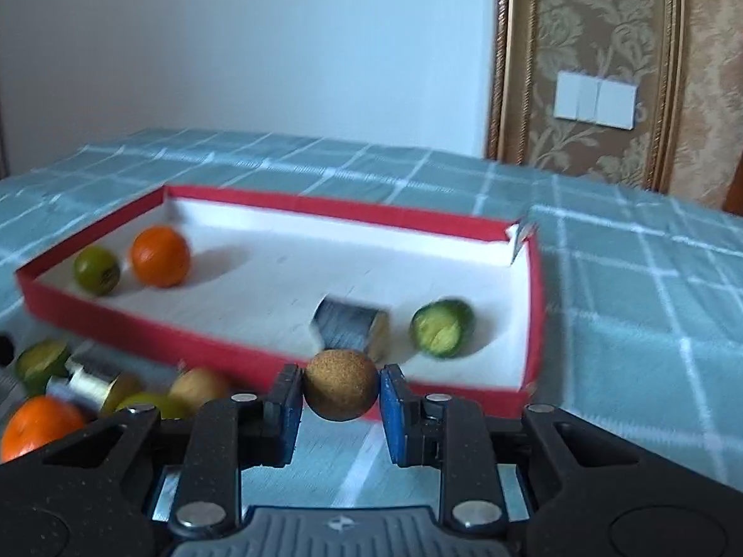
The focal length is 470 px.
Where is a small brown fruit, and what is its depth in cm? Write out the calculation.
Location: (342, 379)
Endpoints: (341, 349), (341, 420)
Size in pixels = 420 - 349 = 71 px
Real size ≈ 2.0 cm
Depth = focal length × real size / size in pixels = 470 × 2.0 / 71 = 13.2 cm
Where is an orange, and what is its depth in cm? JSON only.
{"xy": [161, 254], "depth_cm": 29.2}
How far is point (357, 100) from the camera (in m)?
0.91
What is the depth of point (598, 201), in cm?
50.3
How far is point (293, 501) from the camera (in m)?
0.17
